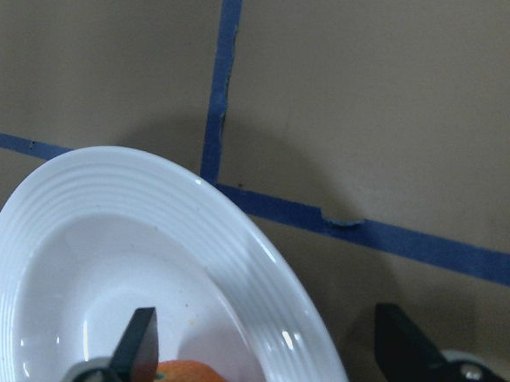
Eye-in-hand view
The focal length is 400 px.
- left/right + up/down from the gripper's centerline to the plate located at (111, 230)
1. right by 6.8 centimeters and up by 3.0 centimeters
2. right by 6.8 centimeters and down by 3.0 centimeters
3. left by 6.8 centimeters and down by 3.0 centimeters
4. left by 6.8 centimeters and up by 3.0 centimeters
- 4.
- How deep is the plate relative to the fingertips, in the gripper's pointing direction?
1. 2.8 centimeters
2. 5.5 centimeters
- 1.
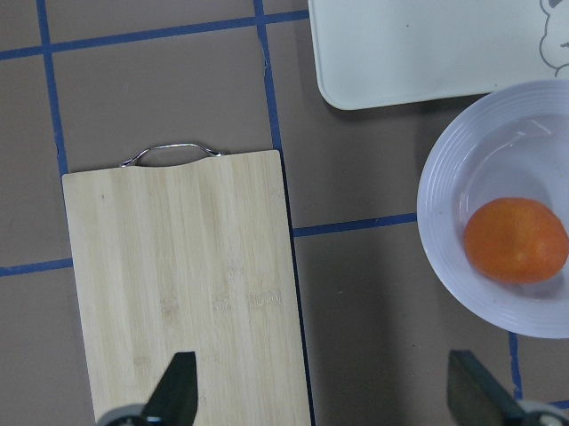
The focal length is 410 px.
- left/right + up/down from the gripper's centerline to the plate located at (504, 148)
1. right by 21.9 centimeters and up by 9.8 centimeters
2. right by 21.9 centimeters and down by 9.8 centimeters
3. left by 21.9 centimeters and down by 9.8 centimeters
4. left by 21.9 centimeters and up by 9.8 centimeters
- 1.
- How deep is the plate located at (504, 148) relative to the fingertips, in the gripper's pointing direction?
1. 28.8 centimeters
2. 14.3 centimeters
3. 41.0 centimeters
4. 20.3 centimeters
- 1.
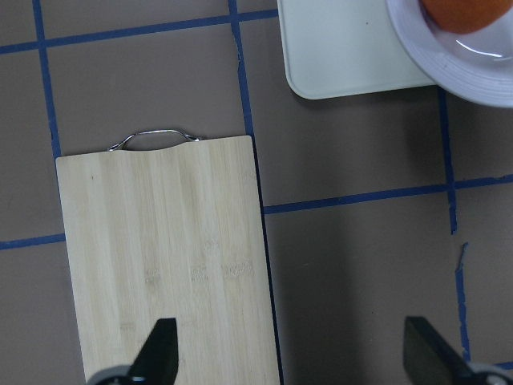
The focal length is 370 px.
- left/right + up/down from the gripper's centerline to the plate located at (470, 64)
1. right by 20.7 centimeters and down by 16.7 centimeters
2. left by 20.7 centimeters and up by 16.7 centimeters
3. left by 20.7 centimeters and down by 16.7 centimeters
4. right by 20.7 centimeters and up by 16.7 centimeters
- 4.
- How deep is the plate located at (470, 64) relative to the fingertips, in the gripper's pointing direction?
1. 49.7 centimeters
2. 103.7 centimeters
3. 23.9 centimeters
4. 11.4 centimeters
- 3.
